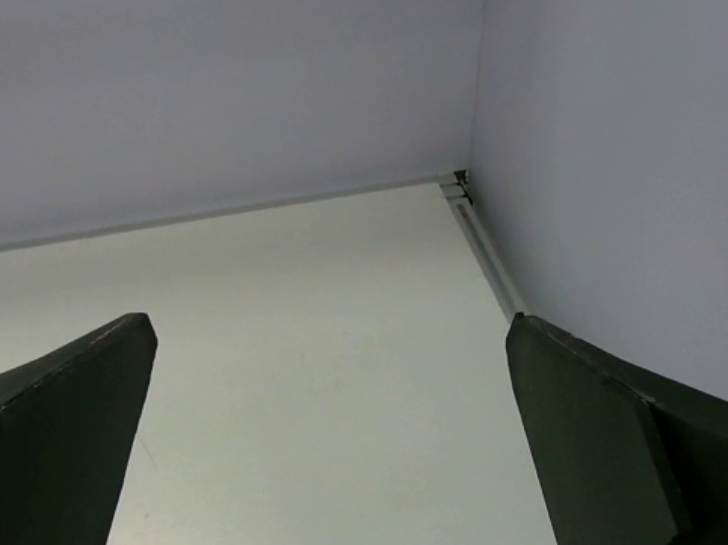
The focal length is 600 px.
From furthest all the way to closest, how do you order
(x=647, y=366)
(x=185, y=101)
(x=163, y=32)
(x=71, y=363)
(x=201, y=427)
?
(x=185, y=101), (x=163, y=32), (x=201, y=427), (x=647, y=366), (x=71, y=363)

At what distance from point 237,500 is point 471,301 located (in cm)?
32.9

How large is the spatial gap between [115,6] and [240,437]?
1.588 feet

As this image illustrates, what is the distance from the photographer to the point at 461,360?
0.627 m

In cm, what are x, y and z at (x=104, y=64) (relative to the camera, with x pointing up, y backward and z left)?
(24.6, -67.1, 30.6)

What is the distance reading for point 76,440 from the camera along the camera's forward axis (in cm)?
10.5

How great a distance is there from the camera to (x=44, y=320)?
684 mm

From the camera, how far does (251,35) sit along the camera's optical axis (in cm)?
68.4

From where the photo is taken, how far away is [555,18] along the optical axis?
0.553 m

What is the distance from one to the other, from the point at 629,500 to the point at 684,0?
40.4cm

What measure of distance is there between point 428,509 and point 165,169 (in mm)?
540

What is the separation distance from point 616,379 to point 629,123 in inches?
17.03

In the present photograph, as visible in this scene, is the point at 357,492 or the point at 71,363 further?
the point at 357,492

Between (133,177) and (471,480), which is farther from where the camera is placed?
(133,177)

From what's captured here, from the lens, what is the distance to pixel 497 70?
2.334 ft

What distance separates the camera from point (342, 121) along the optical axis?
0.788 meters

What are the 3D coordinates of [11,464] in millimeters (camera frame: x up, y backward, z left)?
(-28, -84, 51)

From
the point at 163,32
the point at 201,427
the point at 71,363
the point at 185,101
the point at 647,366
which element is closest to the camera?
the point at 71,363

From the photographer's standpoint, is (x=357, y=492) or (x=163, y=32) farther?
(x=163, y=32)

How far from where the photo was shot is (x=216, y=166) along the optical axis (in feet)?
2.617

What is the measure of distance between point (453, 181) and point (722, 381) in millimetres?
505

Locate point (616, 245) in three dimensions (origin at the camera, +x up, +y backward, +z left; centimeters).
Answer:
(2.4, -52.2, -21.6)

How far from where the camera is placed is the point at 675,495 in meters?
0.080
